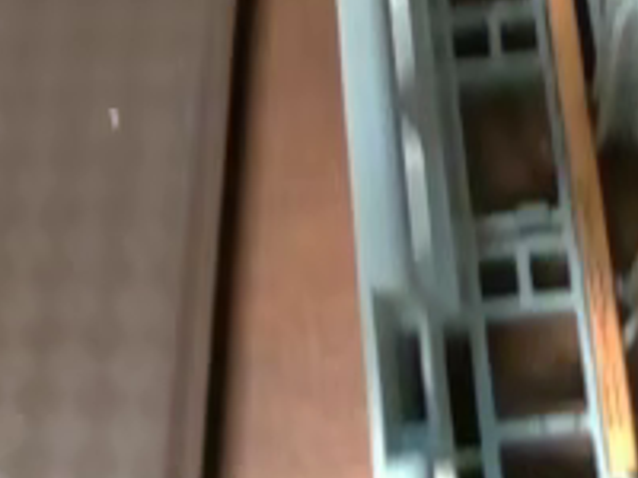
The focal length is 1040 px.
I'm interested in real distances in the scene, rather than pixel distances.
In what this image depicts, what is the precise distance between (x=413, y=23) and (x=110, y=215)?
0.117 m

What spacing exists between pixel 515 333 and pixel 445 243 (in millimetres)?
51

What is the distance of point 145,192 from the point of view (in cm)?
31.1

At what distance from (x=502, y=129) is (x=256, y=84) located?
76 mm

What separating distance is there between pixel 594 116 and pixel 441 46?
0.150 ft

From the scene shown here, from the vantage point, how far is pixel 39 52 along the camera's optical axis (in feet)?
1.074

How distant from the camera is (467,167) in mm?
286

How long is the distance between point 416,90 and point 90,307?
12.7 cm

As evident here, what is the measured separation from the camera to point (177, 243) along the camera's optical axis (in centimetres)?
30.6

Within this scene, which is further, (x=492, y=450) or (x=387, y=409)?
(x=492, y=450)

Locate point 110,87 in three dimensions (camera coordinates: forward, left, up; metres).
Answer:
(0.320, 0.061, 0.046)

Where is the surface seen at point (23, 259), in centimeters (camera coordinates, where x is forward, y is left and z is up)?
(31.6, 8.3, -0.5)

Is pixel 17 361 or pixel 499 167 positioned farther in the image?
pixel 17 361

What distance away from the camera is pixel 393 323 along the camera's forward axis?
193 mm

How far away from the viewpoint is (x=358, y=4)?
0.655ft

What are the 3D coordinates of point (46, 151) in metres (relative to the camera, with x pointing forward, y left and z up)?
(0.320, 0.079, 0.027)

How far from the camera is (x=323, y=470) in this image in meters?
0.286

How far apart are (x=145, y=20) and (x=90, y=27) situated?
1.7cm

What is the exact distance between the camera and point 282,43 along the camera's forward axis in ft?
1.025

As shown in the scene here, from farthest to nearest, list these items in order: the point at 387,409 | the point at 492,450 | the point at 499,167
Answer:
the point at 499,167
the point at 492,450
the point at 387,409

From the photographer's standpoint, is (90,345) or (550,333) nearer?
(550,333)

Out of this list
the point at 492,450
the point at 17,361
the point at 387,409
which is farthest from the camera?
the point at 17,361

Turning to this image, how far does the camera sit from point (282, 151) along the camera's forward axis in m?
0.306
